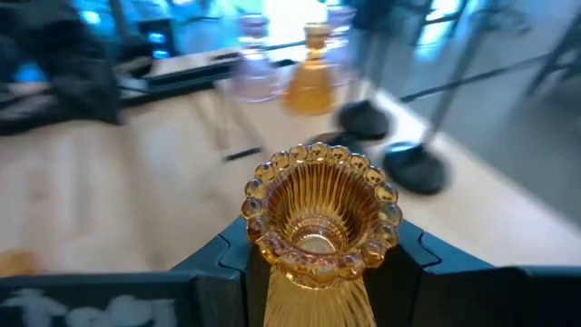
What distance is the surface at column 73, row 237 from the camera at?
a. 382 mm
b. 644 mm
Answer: a. 382 mm
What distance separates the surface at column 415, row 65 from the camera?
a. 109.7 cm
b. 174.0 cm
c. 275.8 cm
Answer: c. 275.8 cm
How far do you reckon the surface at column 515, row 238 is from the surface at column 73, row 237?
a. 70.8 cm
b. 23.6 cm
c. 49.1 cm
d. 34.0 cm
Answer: c. 49.1 cm
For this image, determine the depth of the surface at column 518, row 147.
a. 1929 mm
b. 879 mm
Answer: a. 1929 mm
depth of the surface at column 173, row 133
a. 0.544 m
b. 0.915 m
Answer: a. 0.544 m
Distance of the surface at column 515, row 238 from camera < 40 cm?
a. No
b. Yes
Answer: b. Yes
